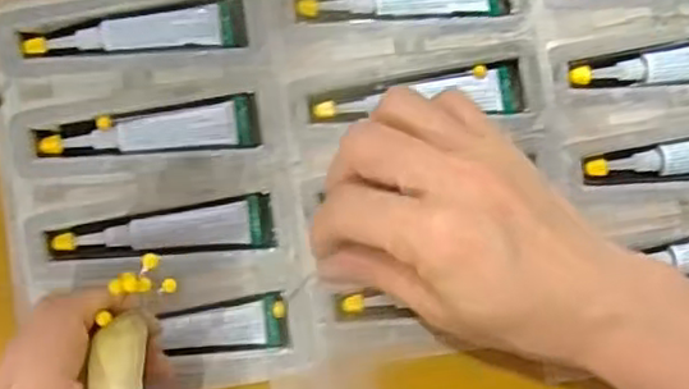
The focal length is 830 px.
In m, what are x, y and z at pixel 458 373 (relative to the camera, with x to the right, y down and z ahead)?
(0.048, 0.075, 0.348)

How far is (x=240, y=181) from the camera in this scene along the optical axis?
0.340 metres

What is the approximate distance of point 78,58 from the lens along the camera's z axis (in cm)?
34.0

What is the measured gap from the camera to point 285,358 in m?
0.344

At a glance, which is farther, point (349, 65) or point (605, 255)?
point (349, 65)

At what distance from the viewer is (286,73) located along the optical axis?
342 mm

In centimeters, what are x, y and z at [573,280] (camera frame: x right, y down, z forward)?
(8.0, 3.0, 28.9)

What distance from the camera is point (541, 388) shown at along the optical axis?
35.1 cm

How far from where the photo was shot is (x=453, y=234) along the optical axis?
0.916ft

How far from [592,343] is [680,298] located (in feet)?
0.116

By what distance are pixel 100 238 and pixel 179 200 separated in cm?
3.7

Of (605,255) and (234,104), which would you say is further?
(234,104)

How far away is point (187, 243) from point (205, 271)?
0.014 m

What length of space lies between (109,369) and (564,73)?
0.215 metres

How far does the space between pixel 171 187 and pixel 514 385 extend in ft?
0.539

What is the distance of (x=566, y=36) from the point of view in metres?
0.349

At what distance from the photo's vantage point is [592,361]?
29.5 cm

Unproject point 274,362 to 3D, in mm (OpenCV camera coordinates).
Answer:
(-29, 69, 344)

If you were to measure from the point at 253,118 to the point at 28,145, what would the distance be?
0.299 feet

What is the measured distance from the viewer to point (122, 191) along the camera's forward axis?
340 millimetres
